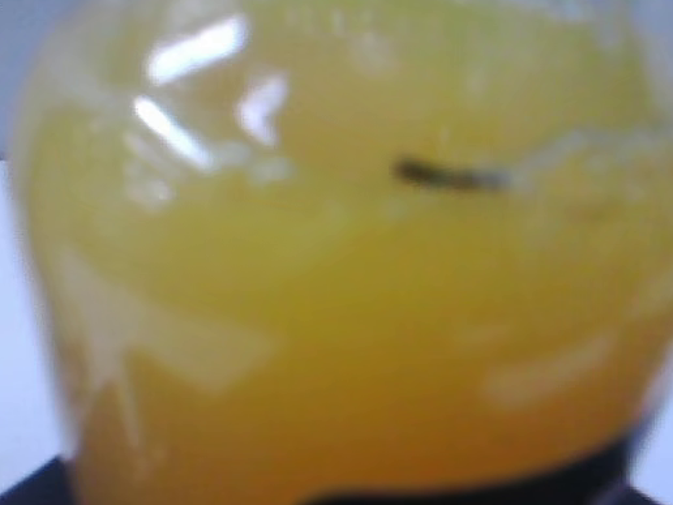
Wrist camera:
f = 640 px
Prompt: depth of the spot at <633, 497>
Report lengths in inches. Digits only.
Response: 3.1

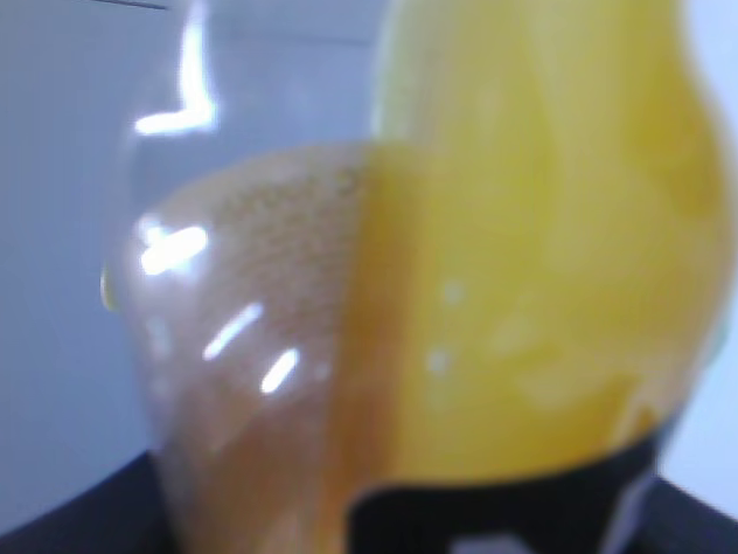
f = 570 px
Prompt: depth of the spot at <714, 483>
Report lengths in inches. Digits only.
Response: 8.6

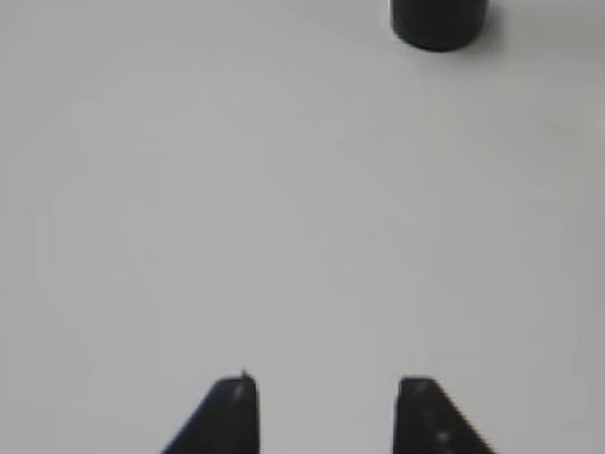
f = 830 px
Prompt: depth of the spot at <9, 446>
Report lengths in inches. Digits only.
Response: 14.1

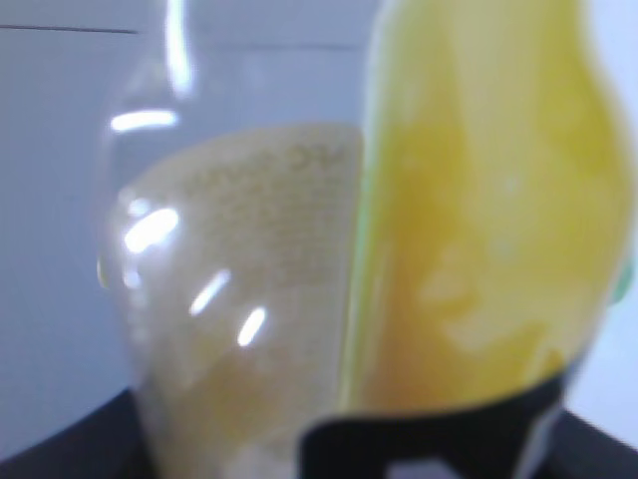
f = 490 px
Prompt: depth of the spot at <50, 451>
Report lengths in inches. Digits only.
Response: 2.6

